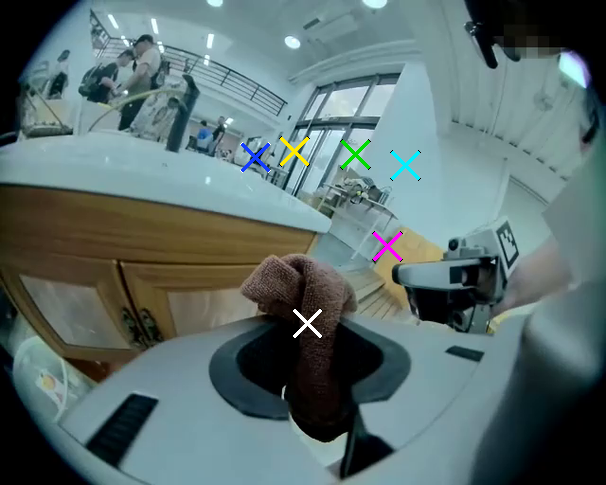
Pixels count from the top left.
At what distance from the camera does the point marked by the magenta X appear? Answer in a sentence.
The camera is 6.5 ft from the point marked by the magenta X.
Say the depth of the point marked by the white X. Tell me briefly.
Close to 0.3 ft.
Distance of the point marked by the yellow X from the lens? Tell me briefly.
About 13.7 ft from the camera.
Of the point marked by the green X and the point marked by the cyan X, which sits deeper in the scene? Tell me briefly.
Probably the point marked by the green X.
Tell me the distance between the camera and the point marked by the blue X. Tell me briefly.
Its depth is about 13.9 ft.
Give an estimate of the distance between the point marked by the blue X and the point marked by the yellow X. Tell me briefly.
Estimated: 4.3 ft.
